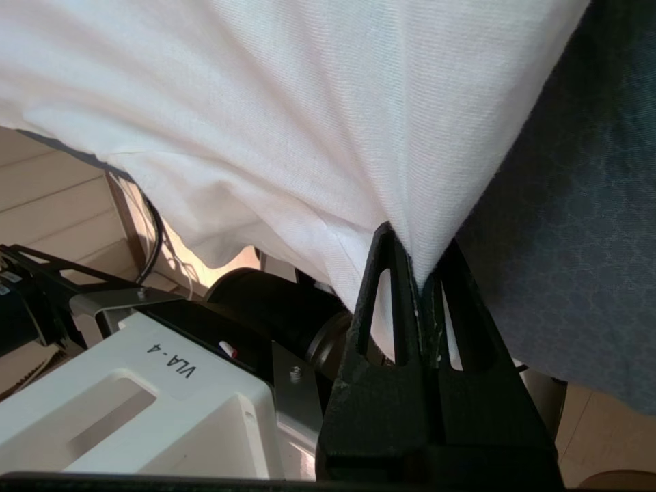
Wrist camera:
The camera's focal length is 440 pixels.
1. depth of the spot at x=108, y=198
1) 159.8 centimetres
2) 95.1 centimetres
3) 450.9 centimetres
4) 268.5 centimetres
1) 159.8 centimetres
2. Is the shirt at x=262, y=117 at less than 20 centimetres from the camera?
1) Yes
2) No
1) Yes
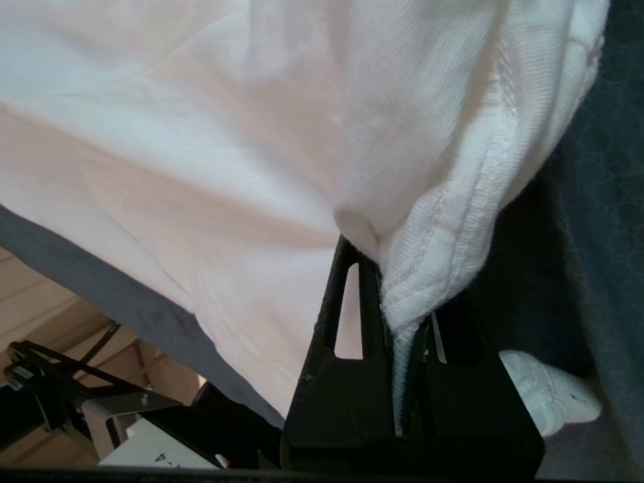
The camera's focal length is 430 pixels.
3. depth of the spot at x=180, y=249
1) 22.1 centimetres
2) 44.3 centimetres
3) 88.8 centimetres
1) 22.1 centimetres
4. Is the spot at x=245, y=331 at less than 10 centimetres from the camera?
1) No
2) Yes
1) No
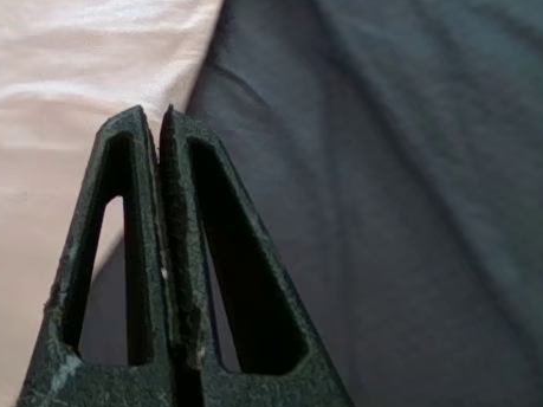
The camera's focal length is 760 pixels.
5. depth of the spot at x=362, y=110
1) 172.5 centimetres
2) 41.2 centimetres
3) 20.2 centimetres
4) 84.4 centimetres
2) 41.2 centimetres
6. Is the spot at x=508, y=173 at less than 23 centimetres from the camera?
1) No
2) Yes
1) No
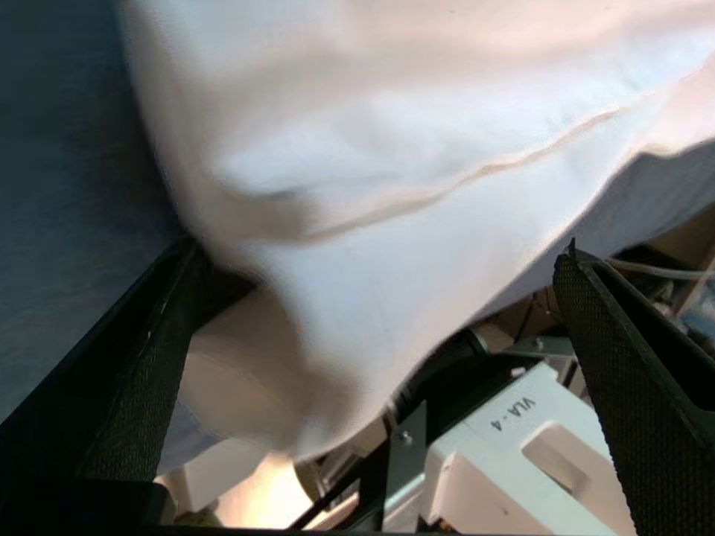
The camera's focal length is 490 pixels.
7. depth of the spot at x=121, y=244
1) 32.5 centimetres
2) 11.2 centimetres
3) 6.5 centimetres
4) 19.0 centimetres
2) 11.2 centimetres
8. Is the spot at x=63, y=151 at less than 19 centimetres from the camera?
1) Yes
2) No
1) Yes
